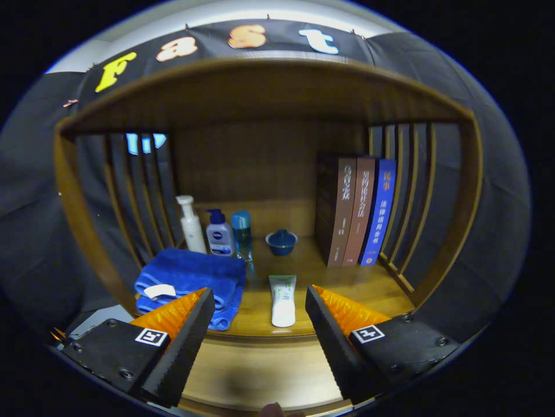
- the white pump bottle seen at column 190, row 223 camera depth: 377 millimetres.
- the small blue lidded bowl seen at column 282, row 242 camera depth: 421 millimetres.
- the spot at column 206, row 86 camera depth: 147 millimetres.
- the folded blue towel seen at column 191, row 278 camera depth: 275 millimetres.
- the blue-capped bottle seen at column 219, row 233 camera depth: 409 millimetres.
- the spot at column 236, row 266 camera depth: 323 millimetres.
